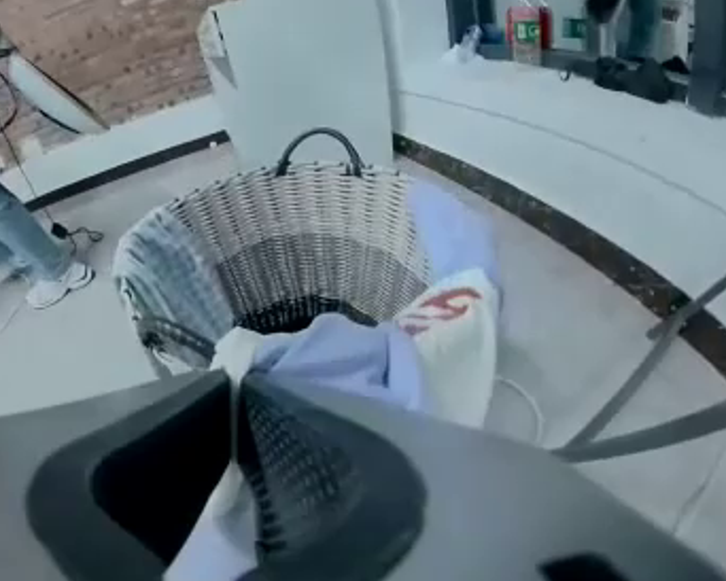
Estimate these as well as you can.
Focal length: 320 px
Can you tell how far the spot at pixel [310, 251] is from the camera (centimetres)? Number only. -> 59.5
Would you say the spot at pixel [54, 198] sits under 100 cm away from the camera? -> no
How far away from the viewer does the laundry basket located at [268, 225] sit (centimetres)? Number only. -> 54.9
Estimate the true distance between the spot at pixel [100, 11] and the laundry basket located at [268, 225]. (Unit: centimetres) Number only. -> 202.0
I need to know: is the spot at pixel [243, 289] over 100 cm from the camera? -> no
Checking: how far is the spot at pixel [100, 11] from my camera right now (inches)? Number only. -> 38.7
